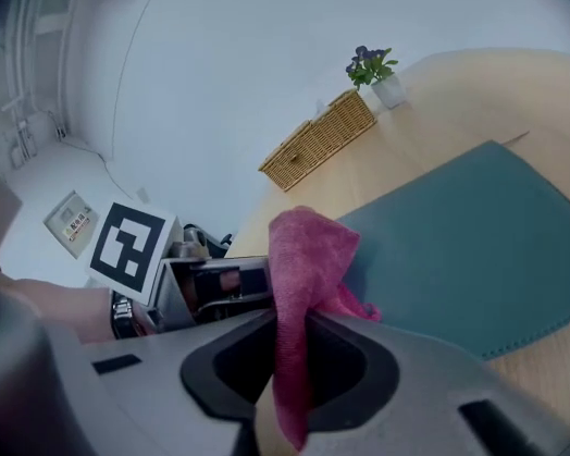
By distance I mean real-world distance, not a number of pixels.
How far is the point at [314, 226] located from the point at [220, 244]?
It comes to 177.4 centimeters.
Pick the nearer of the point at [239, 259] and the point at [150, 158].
The point at [239, 259].
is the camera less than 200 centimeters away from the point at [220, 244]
Yes.
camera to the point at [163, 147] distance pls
Depth: 108.9 centimeters.
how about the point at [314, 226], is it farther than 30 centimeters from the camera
No.
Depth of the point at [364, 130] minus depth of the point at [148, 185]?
Close to -114.3 centimeters.
